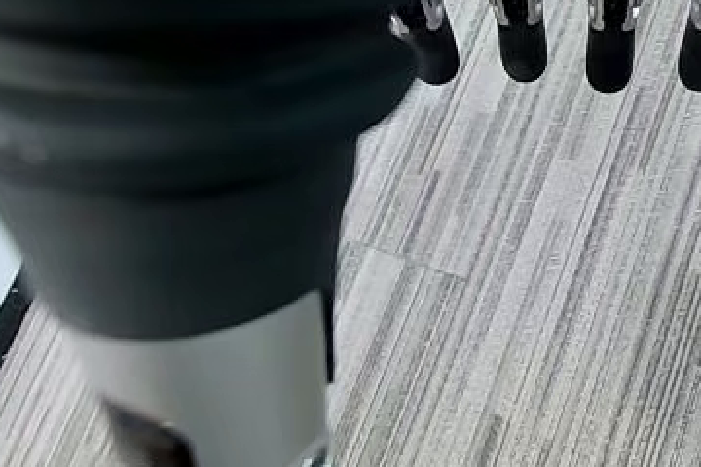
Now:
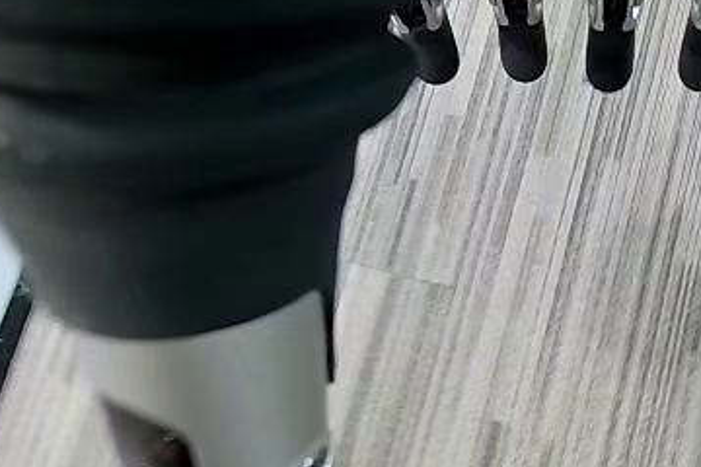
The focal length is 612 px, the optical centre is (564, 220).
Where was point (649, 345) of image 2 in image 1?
[657, 353]
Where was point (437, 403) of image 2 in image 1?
[441, 392]
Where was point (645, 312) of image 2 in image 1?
[657, 320]
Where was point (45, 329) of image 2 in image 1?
hidden
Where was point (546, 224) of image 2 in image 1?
[566, 226]
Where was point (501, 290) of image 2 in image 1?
[516, 286]
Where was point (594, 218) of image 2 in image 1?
[615, 224]
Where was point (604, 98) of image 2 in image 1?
[636, 108]
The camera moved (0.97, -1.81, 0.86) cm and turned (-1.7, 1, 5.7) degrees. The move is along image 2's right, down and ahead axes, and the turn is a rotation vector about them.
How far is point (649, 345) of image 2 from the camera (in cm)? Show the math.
Match in image 1: (657, 353)
Lens distortion: small
With the camera's turn undone = (657, 353) rotated by (1.7, -1, -5.7) degrees = (657, 325)
Shift in y = 325 - 345 = -20 px
Pixels from centre = 325 - 220 = 105 px
Depth = (focal length · move down - pixels from centre · move ahead) / shift = (612 · (-1.81) - 105 · 0.86) / (-20) = (-1107.72 - 90.3) / (-20) = -1198.02 / (-20) = 59.9 cm
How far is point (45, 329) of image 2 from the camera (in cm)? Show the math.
Match in image 1: hidden, so can't triangulate
Estimated depth ≈ 114.5 cm
